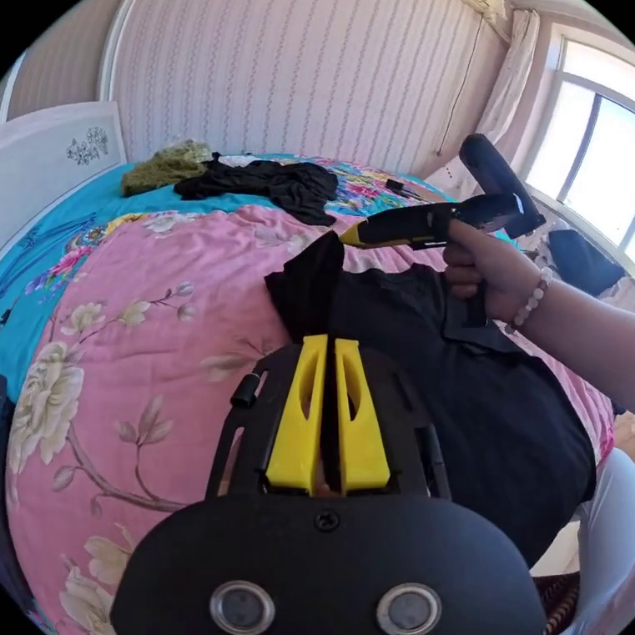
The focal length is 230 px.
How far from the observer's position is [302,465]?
0.06 metres

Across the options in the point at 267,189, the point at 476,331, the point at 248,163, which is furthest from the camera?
the point at 248,163

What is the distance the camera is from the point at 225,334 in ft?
0.84

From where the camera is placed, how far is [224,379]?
215mm

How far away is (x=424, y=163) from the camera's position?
1586mm

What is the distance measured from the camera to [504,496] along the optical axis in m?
0.15

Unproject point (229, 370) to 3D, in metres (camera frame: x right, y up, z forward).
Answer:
(-0.088, -0.052, 0.223)

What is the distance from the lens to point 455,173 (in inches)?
58.40

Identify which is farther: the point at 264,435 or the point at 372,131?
the point at 372,131

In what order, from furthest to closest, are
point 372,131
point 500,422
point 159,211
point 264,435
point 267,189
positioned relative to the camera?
point 372,131 > point 267,189 > point 159,211 > point 500,422 > point 264,435

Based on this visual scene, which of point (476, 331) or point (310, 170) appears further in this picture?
point (310, 170)

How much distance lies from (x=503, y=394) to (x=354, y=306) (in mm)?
254

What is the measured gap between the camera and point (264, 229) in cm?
45.2

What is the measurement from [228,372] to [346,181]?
102.9cm

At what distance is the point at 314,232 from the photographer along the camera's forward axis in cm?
47.9

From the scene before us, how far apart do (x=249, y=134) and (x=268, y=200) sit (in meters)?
1.09

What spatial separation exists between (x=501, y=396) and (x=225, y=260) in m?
0.46

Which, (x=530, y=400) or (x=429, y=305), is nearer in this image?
(x=530, y=400)

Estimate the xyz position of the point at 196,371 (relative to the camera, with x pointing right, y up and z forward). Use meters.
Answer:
(-0.122, -0.052, 0.215)

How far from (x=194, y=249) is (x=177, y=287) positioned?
10.0cm

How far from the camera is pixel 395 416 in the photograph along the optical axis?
0.07 metres

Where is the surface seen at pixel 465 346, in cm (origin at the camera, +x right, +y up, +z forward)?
(22.2, -4.1, 30.8)

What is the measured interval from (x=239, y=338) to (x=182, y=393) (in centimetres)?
8.7
